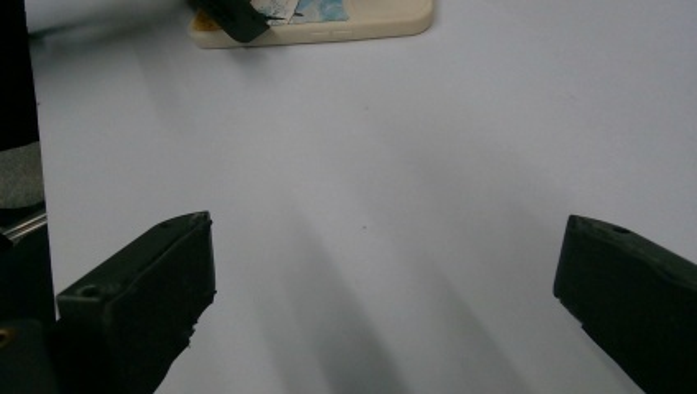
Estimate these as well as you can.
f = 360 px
<question>Please verify whether the lens is less than 0.066 m from the spot at pixel 497,361. Answer in JSON.</question>
<answer>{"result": false}</answer>
<question>Of the two, the spot at pixel 380,250 and the spot at pixel 74,41, which one is farther back? Answer in JSON.</question>
<answer>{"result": "spot at pixel 74,41"}</answer>
<question>Hey, which is nearer the camera, the spot at pixel 526,256 or the spot at pixel 360,140? Answer in JSON.</question>
<answer>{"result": "spot at pixel 526,256"}</answer>
